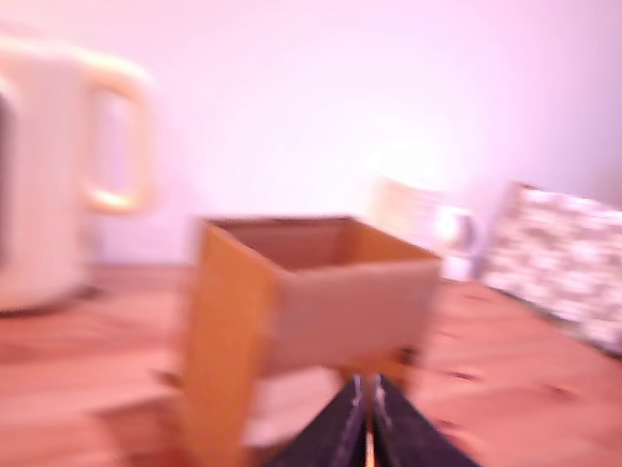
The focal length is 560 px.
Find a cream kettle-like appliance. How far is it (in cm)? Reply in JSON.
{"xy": [22, 93], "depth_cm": 48.0}
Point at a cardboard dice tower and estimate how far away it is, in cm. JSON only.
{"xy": [325, 292], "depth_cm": 34.3}
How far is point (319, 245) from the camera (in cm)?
46.8
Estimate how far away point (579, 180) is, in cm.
106.6
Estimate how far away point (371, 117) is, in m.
0.810
